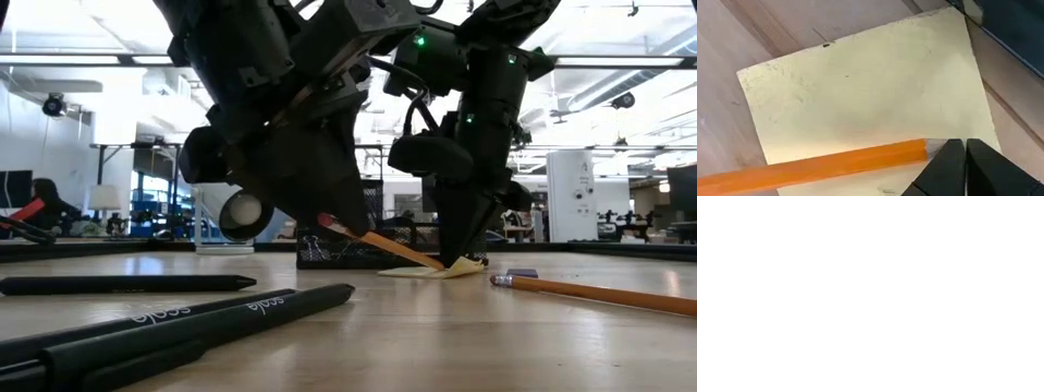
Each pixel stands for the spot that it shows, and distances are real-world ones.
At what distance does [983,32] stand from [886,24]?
30 mm

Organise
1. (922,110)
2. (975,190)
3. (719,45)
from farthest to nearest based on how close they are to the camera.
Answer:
1. (719,45)
2. (922,110)
3. (975,190)

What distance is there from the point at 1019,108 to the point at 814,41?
6.8 centimetres

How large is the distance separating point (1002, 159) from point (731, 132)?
93 mm

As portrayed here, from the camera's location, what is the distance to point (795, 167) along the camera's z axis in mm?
124

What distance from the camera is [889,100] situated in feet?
0.37

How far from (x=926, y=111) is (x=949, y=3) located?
0.111 ft

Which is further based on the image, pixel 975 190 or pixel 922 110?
pixel 922 110

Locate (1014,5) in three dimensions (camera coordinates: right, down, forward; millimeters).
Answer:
(42, -27, 99)

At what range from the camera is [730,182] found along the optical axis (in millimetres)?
131

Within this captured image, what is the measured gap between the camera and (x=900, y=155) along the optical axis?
11.3 centimetres

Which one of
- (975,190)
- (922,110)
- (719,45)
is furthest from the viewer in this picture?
(719,45)

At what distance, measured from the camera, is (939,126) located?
10.9 centimetres

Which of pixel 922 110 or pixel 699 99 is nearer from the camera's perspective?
pixel 922 110

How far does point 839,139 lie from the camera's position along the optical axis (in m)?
0.12

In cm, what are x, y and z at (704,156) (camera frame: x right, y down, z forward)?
(-5.7, 2.0, 13.7)

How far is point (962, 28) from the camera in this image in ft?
0.34

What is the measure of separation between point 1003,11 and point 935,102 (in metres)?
0.03

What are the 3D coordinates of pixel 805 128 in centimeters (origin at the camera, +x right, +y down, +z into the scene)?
(-2.1, 1.0, 12.2)

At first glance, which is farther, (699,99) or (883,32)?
(699,99)

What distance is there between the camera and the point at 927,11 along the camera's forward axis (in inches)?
4.23

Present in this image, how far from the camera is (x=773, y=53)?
0.12 metres
